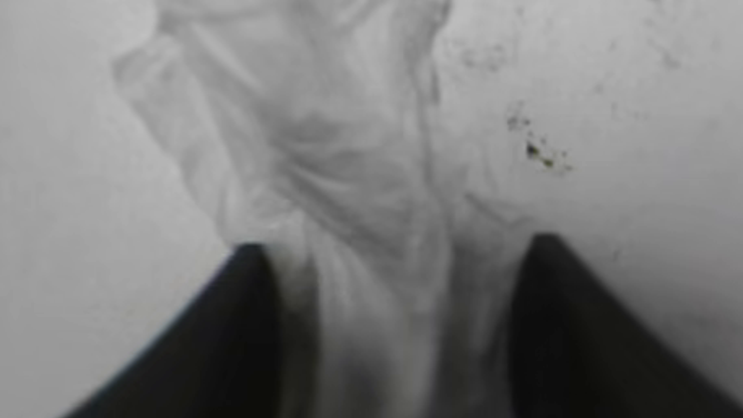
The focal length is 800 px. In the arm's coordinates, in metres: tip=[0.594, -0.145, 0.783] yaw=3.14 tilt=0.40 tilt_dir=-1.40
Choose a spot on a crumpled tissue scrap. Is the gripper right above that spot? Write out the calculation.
Crumpled tissue scrap: at (316, 187)
Spot straight below the gripper: (399, 310)
Error right in the image: about -0.010 m
Error up in the image: about 0.020 m
Image right, in the arm's axes = (cos(yaw), sin(yaw)) = (cos(3.14), sin(3.14)) = (-1.000, 0.002)
Image up, in the arm's axes = (-sin(yaw), cos(yaw)) = (-0.002, -1.000)
Move = error right * image right + error up * image up = -0.010 * (-1.000, 0.002) + 0.020 * (-0.002, -1.000) = (0.010, -0.020) m
Target = tip + move = (0.594, -0.145) + (0.010, -0.020) = (0.604, -0.165) m
Length of the move = sqrt(0.010^2 + (-0.020)^2) = 0.022 m
Lined up (within 0.02 m)? 0.022 >= 0.02, so no
